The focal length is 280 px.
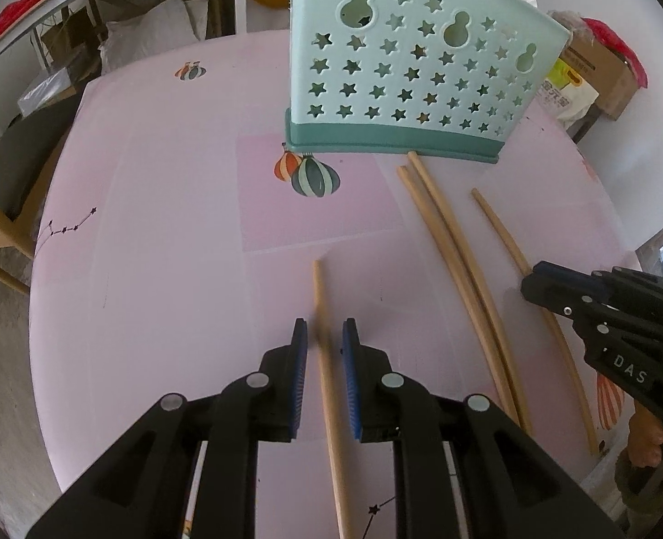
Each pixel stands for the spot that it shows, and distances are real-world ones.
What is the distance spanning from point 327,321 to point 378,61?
0.15 m

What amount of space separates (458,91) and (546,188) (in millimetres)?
150

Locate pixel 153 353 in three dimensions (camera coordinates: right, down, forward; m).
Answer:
(-0.091, 0.044, 0.119)

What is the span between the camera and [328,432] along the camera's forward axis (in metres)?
0.12

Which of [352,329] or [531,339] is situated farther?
[531,339]

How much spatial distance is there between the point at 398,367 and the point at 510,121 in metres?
0.20

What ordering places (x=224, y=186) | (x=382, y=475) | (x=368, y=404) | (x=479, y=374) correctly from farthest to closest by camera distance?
(x=224, y=186), (x=479, y=374), (x=382, y=475), (x=368, y=404)

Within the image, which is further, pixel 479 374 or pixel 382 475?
pixel 479 374

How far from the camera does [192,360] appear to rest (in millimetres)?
121

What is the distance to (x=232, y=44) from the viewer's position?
0.27 meters

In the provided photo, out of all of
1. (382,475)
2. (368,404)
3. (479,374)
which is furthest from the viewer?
(479,374)

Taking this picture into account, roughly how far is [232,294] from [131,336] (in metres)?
0.06

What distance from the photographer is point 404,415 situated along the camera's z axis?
68 mm

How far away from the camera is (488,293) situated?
0.15 metres

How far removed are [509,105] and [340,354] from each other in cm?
21.2

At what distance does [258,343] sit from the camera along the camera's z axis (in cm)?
12.9

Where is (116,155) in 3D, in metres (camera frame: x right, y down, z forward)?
(-0.180, -0.094, 0.170)

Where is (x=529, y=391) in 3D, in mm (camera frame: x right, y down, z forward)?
(123, 77, 130)

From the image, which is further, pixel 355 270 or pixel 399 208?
pixel 399 208

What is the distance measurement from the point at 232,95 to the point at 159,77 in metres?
0.13

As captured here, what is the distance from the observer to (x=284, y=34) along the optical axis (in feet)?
0.95

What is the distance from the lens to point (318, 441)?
0.11 metres

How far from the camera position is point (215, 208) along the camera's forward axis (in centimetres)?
15.8
